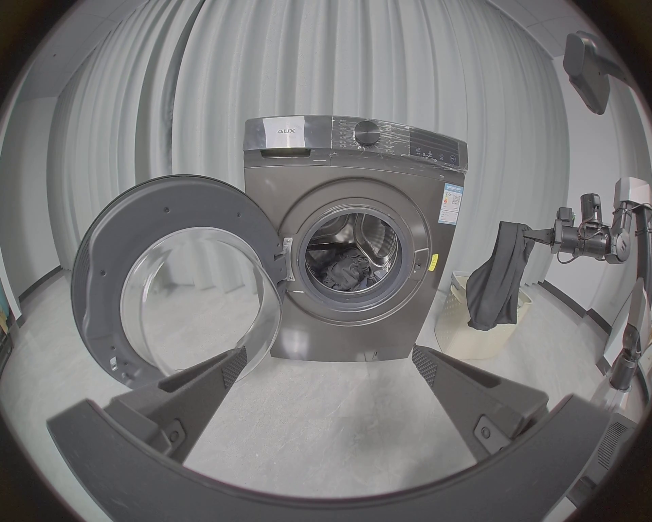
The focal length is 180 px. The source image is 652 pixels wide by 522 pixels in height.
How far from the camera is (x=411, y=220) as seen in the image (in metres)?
0.44

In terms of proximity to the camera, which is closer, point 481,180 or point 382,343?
point 382,343

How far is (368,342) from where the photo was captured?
61.9cm

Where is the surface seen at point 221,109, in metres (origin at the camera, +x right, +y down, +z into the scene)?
(-0.568, -0.820, 0.689)

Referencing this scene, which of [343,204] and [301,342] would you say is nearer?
[343,204]

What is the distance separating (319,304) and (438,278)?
0.40 metres

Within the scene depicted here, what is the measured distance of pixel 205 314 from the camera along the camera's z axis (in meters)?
0.85

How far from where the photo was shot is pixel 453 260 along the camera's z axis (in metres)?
1.07

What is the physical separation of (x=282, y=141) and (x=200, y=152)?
0.77 meters

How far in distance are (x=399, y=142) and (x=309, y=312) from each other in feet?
1.80

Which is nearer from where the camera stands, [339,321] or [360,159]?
[360,159]

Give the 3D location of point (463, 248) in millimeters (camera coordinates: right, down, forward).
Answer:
(936, -78, 1015)

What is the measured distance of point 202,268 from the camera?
0.98 meters

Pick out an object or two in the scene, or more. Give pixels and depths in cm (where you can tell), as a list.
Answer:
- hanging garment (500,279)
- basket (452,320): 66.0 cm
- drum (339,262): 67.5 cm
- open door (136,210)
- machine (354,169): 38.7 cm

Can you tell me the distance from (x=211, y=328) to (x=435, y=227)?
3.426ft

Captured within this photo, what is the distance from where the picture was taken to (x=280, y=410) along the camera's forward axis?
0.48m

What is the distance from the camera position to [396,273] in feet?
1.72

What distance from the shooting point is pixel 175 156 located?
0.71 metres
